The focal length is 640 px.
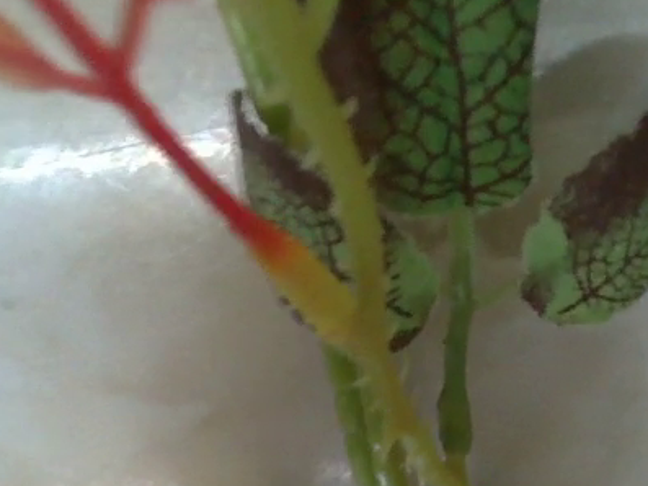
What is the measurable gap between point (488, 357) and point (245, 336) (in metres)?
0.03

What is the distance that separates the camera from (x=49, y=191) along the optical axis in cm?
7.7

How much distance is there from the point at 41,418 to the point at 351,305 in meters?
0.05

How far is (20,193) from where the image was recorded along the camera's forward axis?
7.8 cm

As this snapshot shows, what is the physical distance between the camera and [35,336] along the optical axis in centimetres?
8.4

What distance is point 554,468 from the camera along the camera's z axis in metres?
0.08

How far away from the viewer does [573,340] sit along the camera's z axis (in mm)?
77

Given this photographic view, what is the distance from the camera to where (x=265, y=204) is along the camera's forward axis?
6.2 centimetres

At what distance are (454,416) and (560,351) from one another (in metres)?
0.02

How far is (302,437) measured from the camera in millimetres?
85

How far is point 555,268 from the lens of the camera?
0.196 feet

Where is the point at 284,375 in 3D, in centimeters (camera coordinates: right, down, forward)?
(-0.5, 1.7, 8.2)

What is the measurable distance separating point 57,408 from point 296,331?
3.5 centimetres

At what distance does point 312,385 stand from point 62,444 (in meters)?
0.04

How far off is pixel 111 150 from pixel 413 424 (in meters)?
0.05

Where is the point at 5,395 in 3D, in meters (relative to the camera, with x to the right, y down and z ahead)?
(-0.043, 0.021, 0.088)

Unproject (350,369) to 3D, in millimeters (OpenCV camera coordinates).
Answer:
(3, 15, 75)

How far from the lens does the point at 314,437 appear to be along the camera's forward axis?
3.35 inches

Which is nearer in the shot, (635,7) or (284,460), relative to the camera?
(635,7)
